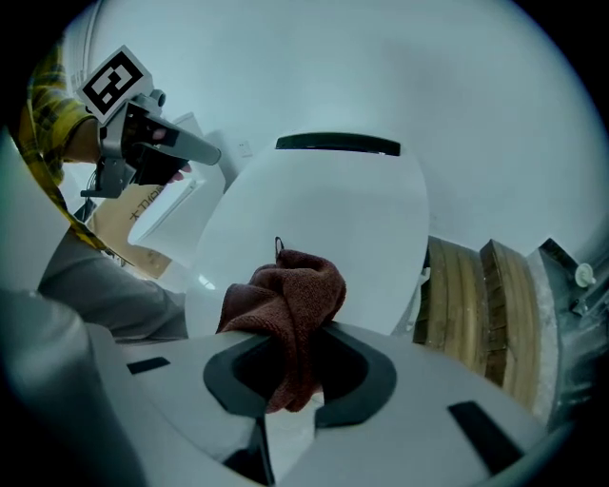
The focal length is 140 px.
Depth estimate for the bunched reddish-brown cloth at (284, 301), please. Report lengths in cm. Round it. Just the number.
10
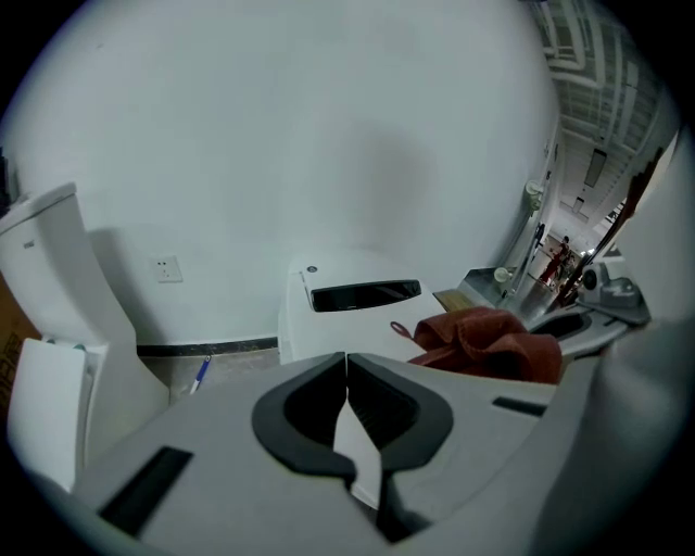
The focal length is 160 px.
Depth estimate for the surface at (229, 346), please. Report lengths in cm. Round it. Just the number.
56
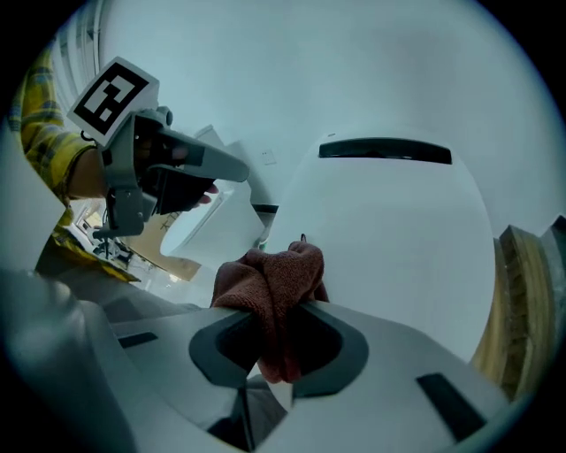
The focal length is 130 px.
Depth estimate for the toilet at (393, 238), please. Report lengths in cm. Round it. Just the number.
15
